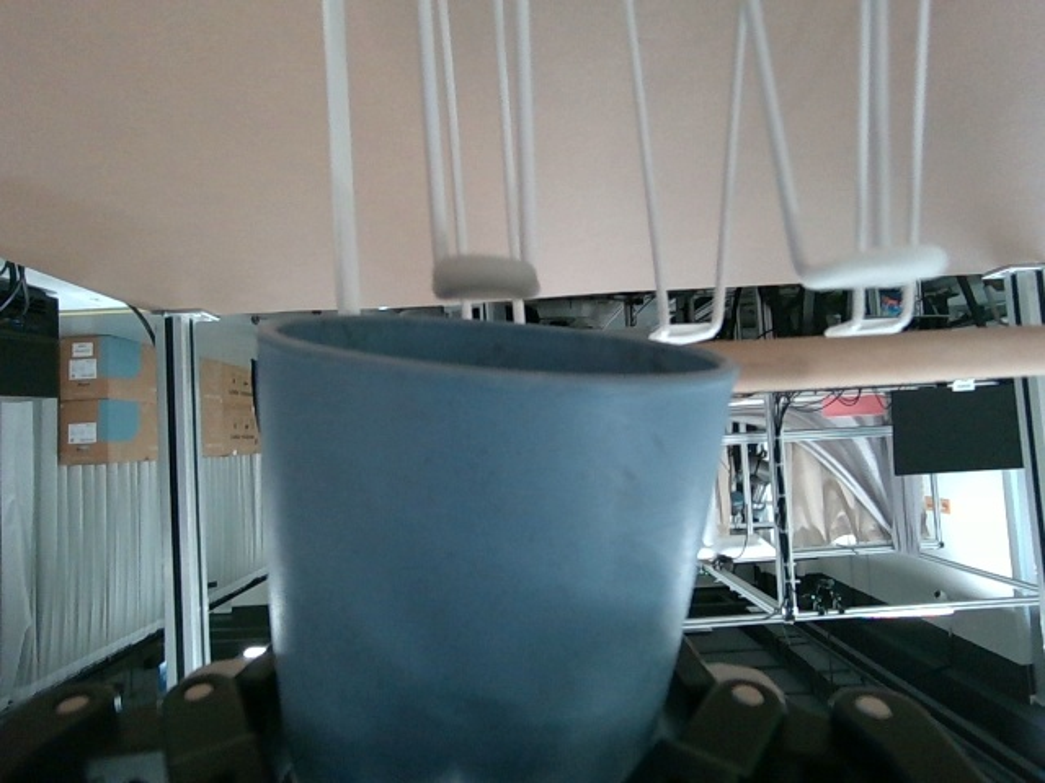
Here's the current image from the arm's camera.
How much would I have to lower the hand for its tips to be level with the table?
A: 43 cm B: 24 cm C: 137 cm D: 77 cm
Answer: B: 24 cm
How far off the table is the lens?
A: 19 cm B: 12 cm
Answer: A: 19 cm
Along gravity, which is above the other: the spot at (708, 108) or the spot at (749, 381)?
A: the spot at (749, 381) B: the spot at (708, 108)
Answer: A: the spot at (749, 381)
